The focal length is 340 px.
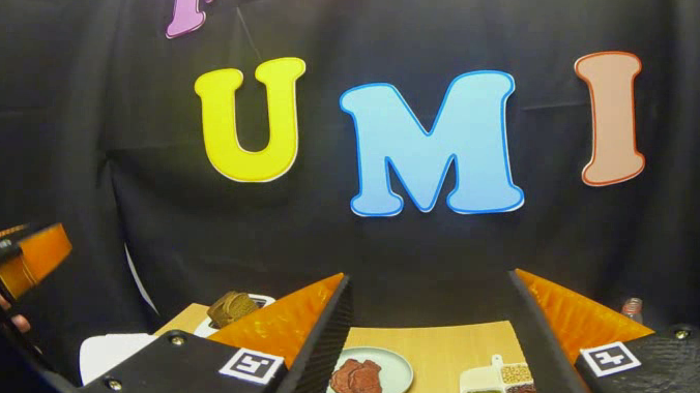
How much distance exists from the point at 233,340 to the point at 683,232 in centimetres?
85.1

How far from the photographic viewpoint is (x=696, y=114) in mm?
380

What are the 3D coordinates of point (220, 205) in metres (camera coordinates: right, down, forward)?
(-0.322, 0.036, 0.776)

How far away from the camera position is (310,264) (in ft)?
2.465

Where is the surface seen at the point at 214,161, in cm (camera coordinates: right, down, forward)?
(-32.8, -7.9, 74.7)

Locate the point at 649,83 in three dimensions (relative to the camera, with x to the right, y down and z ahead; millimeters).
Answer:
(583, -229, 414)

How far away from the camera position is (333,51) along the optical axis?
619mm

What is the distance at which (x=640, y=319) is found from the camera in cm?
32.6

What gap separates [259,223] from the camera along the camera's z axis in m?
0.759

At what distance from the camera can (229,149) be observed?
2.395 ft

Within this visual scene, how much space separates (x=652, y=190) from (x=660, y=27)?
41.1cm

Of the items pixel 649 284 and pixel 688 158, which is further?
pixel 649 284

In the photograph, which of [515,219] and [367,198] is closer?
[515,219]

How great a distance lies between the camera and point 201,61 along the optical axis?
71.5 centimetres

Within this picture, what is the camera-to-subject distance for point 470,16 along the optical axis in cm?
51.4

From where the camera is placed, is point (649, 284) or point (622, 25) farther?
point (649, 284)

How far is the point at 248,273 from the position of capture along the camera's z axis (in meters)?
0.807

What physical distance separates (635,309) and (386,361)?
0.482 m

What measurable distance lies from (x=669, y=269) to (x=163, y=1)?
5.295ft

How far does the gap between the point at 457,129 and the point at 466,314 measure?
18.32 inches

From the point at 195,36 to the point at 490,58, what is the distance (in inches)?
28.82
